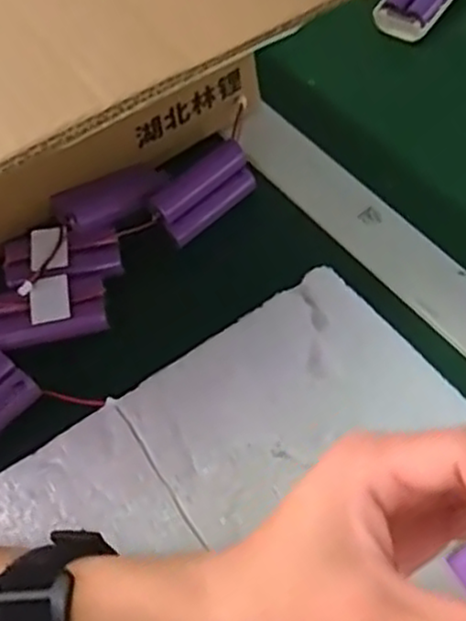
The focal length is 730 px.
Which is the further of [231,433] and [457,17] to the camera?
[457,17]

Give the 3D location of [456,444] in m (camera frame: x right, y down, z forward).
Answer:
(0.067, 0.040, 0.213)

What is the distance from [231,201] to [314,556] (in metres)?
0.274

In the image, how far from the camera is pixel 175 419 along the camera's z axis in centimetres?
36.7

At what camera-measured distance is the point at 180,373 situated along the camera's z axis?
38.6cm

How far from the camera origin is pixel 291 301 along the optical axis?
0.404 meters

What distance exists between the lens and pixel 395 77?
547mm

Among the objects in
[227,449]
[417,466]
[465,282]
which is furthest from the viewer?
[465,282]

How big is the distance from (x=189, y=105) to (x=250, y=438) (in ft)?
0.718

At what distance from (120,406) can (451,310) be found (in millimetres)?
189

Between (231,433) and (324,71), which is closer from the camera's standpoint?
(231,433)

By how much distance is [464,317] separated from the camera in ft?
1.317

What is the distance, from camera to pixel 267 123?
0.493 metres

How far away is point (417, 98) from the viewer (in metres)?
0.547

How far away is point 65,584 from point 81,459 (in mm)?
104

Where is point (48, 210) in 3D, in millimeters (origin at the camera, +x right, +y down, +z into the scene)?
(-108, -58, 445)

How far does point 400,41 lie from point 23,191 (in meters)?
0.300

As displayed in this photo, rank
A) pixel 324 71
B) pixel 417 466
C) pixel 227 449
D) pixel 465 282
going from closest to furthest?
pixel 417 466, pixel 227 449, pixel 465 282, pixel 324 71

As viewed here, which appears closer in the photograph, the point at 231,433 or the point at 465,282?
the point at 231,433

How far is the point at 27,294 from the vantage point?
0.416 metres

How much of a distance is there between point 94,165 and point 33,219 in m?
0.047

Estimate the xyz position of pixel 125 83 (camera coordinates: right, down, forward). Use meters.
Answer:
(-0.057, -0.122, 0.413)

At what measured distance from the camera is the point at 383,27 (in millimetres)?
547
